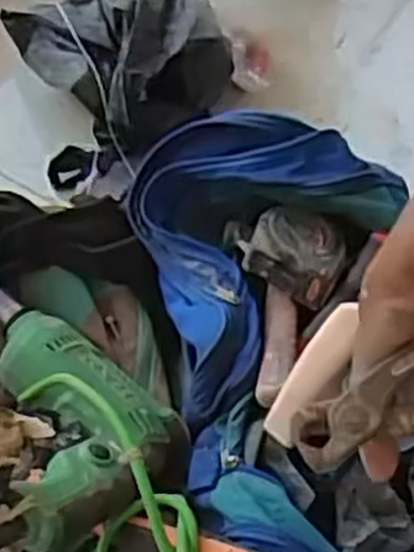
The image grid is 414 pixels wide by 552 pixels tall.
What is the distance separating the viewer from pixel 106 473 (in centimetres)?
56.4

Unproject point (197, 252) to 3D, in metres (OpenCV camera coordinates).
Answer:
(-0.007, -0.018, 0.703)

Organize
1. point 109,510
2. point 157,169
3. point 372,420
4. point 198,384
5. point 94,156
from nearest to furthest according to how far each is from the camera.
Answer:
1. point 372,420
2. point 109,510
3. point 198,384
4. point 157,169
5. point 94,156

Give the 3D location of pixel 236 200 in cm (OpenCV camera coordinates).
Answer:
(2.6, -6.2, 72.9)

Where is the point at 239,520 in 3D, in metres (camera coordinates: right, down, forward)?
(0.021, 0.163, 0.560)

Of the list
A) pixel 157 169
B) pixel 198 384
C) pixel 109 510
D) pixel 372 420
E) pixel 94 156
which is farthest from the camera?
pixel 94 156

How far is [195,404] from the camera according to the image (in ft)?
2.142

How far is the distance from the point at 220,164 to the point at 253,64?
28.0 centimetres

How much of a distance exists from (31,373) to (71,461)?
0.089 m

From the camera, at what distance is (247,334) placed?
0.655 meters

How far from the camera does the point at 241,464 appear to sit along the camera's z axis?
0.607 meters

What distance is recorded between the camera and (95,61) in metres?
0.898

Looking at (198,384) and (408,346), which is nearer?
(408,346)

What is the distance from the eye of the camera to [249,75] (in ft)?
3.087

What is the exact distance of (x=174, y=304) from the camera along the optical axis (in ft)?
2.294

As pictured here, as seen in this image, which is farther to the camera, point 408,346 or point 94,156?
point 94,156

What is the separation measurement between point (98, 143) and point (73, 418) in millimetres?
388

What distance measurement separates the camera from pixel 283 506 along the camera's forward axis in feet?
1.873

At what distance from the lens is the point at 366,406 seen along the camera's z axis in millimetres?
352

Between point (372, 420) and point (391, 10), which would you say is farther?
point (391, 10)

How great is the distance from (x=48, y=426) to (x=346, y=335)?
198 mm

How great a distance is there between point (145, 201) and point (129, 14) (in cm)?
22.1

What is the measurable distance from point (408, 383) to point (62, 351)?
0.343 metres
